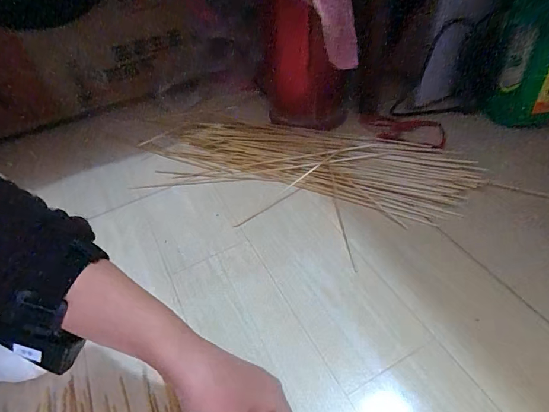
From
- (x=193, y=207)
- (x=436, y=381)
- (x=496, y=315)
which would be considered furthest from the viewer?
(x=193, y=207)

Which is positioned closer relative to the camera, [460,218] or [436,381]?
[436,381]

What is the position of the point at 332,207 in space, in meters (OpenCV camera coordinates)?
(0.087, 0.002, 0.536)

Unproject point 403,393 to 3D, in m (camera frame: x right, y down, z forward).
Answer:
(0.131, 0.190, 0.361)

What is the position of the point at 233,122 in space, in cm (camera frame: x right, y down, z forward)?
(-7.8, -16.1, 68.6)

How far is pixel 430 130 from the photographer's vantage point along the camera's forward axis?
66.0 cm

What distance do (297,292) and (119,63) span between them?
0.581m

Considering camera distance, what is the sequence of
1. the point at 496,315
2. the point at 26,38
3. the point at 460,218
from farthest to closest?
the point at 26,38, the point at 460,218, the point at 496,315

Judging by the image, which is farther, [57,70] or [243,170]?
[57,70]

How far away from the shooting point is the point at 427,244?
0.475 m

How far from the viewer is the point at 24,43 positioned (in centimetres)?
65.4

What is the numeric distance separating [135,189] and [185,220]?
4.69 inches

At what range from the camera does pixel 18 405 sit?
0.377 m

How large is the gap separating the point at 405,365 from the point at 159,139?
540 mm

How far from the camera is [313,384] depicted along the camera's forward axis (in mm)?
370

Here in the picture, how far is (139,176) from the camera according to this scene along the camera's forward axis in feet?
2.020

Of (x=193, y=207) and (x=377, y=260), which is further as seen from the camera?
(x=193, y=207)

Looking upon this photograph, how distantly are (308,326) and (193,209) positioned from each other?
0.851 ft

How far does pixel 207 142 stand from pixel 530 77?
57.5cm

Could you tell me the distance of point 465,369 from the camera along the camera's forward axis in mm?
375

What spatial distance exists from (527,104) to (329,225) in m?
0.430

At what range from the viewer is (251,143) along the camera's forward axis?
0.628 meters

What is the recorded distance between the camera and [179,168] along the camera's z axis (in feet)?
2.048
